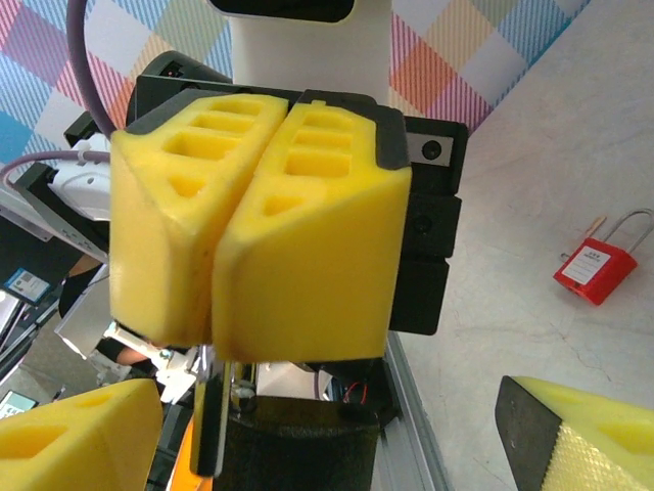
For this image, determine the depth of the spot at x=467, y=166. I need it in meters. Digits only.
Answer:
0.631
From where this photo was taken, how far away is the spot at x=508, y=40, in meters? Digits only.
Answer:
0.667
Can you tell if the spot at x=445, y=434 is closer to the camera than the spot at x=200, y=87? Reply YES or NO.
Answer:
NO
